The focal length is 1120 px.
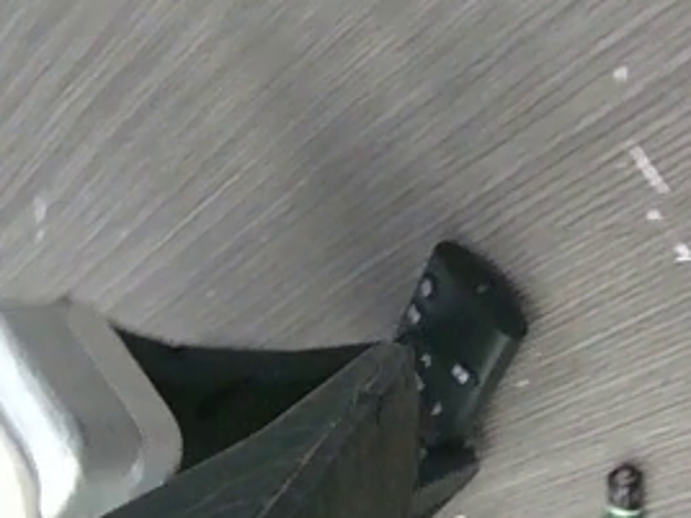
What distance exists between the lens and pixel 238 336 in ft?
1.437

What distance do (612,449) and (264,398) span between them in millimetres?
99

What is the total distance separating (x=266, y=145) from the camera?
393 mm

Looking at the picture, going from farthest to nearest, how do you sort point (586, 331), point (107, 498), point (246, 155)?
1. point (246, 155)
2. point (586, 331)
3. point (107, 498)

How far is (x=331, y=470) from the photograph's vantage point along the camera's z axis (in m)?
0.104

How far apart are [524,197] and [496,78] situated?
3.4 centimetres

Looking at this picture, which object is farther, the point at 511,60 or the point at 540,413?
the point at 540,413

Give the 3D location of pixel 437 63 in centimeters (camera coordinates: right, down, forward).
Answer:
(2.7, -5.7, 32.6)

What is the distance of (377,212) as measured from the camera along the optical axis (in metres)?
0.362

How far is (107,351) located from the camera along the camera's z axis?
22.5cm

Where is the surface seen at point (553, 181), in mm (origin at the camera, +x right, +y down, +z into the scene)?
(58, -21, 306)

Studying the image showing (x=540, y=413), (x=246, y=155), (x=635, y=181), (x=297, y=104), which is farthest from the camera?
(x=246, y=155)

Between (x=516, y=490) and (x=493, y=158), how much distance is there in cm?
10.8

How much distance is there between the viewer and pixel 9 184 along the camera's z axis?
52.9 cm

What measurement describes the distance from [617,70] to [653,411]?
0.096 meters

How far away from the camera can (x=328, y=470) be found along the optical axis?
103mm

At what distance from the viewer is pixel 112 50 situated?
444 millimetres

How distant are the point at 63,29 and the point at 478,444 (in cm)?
23.5

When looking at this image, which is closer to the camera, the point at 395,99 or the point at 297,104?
the point at 395,99

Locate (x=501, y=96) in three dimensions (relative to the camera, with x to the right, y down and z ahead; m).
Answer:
(0.044, -0.046, 0.312)

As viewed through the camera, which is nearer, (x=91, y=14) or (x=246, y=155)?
(x=246, y=155)

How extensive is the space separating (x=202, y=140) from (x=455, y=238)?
0.119 m

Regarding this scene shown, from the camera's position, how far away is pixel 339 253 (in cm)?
38.2
